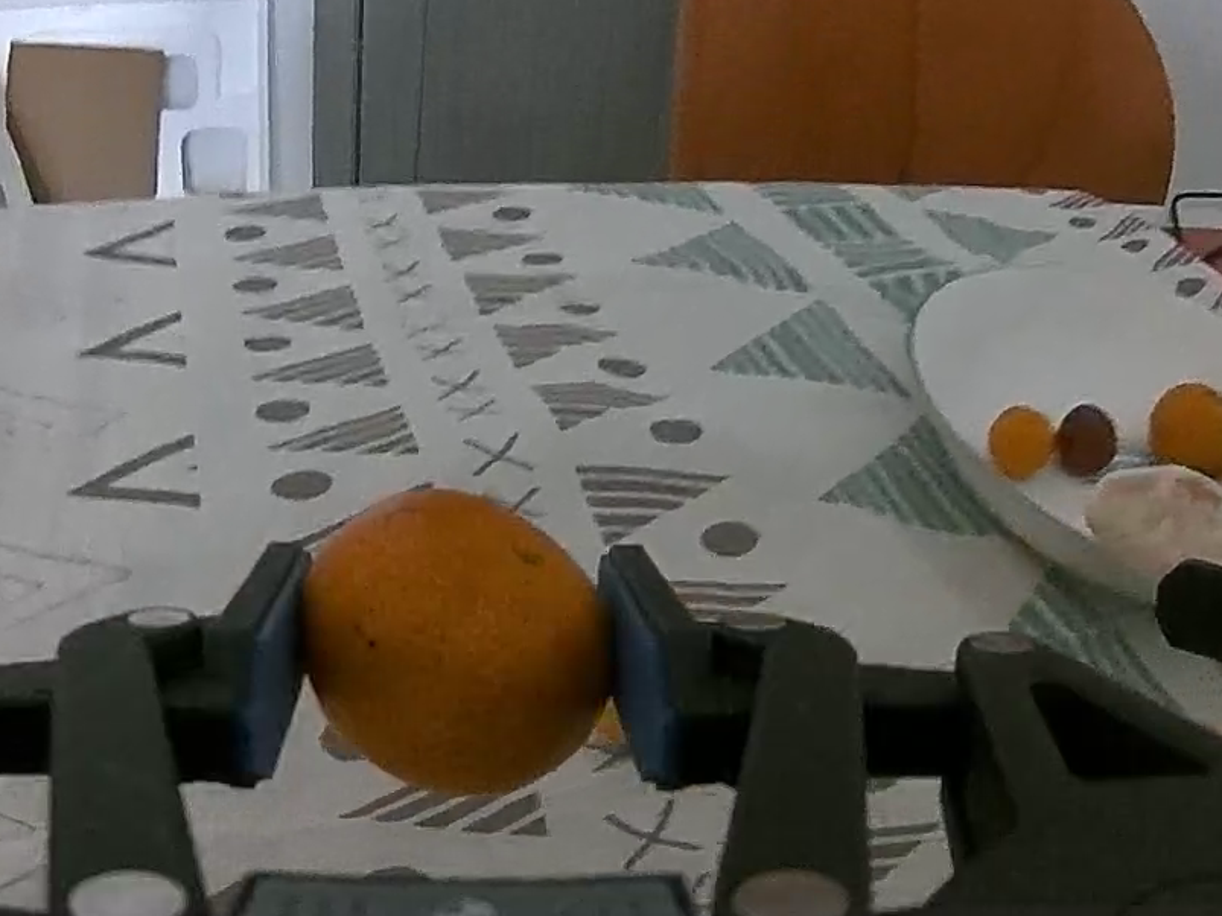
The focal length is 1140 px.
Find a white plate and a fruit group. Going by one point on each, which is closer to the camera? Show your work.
White plate: pixel (1052, 340), depth ≈ 43.1 cm
Fruit group: pixel (452, 629), depth ≈ 12.2 cm
Depths: 12.2 < 43.1
Answer: fruit group
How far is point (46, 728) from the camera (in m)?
0.09
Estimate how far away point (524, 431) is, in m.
0.38
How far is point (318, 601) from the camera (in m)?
0.13
